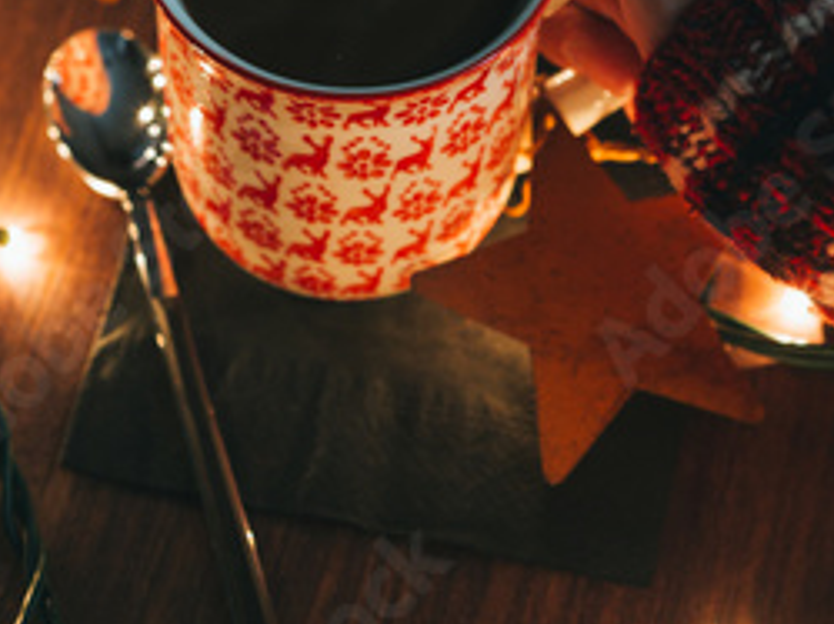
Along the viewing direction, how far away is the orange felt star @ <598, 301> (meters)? Maybe 0.439 meters.
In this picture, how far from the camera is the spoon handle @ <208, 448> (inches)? Roughly 16.8 inches.
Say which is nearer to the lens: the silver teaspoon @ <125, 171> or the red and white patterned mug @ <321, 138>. The red and white patterned mug is closer.
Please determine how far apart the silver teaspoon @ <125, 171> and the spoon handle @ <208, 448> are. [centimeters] Just about 6.1 centimeters.
